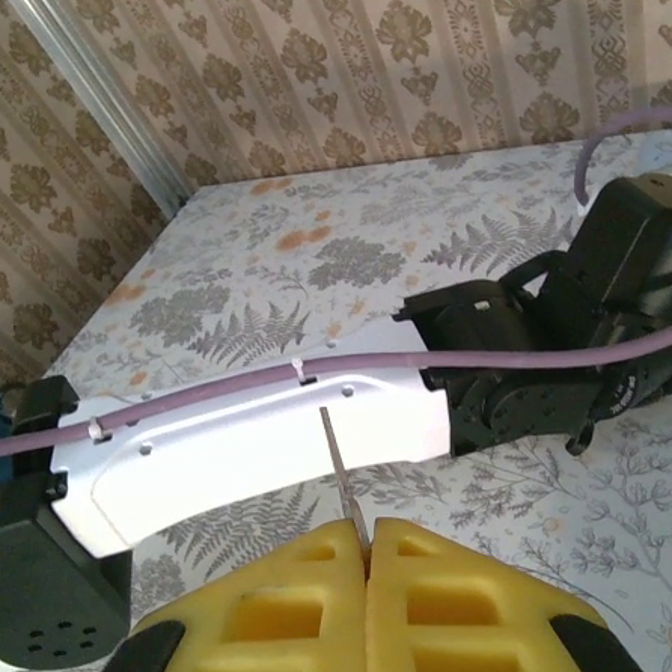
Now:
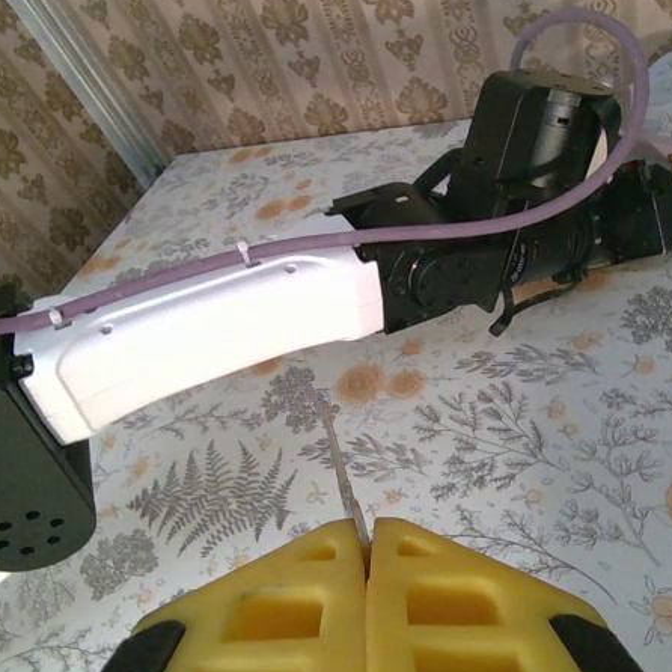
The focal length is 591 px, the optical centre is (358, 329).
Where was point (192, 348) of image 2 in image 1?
moved
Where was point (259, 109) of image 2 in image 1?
[280, 142]
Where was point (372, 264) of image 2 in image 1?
moved
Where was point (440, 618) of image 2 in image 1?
on the gripper
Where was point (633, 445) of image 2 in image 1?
[648, 474]
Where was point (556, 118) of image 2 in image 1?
moved
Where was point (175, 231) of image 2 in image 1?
[198, 261]
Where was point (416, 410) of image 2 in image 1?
hidden
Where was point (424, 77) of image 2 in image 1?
[438, 111]
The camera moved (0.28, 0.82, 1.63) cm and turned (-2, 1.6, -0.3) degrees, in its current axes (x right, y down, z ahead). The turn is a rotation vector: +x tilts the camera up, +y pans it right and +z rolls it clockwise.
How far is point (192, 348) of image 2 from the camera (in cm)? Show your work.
Match in image 1: it moved, so can't triangulate
Estimated depth ≈ 28.7 cm
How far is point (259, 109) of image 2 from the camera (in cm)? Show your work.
Match in image 1: (280, 142)
Lens distortion: small
Without the rotation = (280, 142) rotated by (2, -1.6, 0.3) degrees = (263, 118)
Disparity in y = 118 - 109 = 9 px, too small to triangulate
Estimated depth ≈ 83.7 cm
